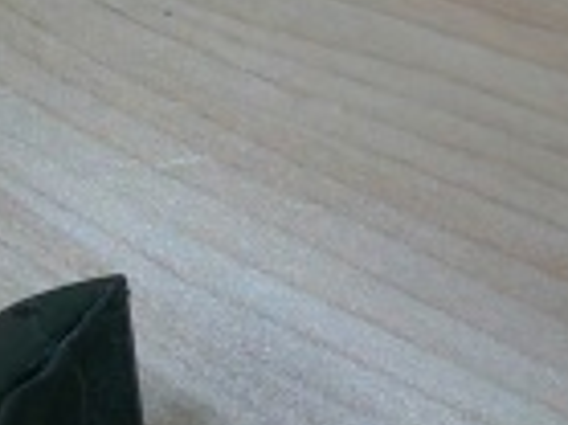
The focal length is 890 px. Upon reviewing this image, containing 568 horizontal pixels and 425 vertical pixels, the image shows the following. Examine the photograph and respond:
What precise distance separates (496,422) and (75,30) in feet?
0.277

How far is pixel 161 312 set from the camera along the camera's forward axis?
112 mm

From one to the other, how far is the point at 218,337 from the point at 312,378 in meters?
0.013

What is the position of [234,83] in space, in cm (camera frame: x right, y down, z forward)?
(-0.6, -1.8, 12.9)

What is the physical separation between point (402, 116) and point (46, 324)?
2.34 inches

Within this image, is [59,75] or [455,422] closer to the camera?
[455,422]

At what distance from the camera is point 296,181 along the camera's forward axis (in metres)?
0.119

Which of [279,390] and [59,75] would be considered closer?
[279,390]

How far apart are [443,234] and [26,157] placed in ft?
0.188

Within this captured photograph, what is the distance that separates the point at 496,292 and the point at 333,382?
22 mm

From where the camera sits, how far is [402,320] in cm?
10.6

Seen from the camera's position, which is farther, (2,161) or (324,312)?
(2,161)

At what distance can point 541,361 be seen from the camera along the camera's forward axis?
0.100 meters

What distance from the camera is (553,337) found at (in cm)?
10.1

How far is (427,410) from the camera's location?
0.099 m

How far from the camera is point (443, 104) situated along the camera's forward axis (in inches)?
4.77

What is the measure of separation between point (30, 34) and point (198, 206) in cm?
4.1

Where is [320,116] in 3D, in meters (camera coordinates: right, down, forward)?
(0.005, -0.013, 0.124)

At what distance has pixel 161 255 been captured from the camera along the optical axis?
0.382ft

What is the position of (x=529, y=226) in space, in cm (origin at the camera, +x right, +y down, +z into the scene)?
(3.1, 0.2, 10.9)

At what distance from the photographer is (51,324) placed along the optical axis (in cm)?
8.0
